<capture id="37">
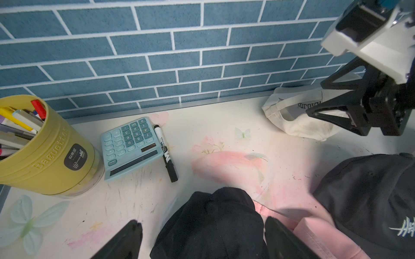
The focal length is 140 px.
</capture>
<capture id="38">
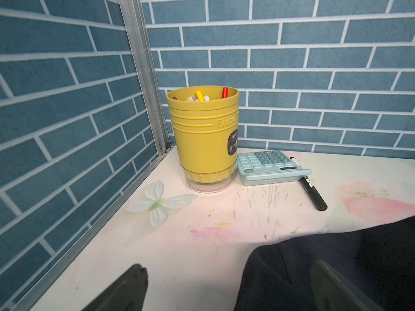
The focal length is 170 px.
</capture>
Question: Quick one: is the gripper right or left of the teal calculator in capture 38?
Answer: Left

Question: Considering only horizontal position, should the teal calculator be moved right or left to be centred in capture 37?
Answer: Right

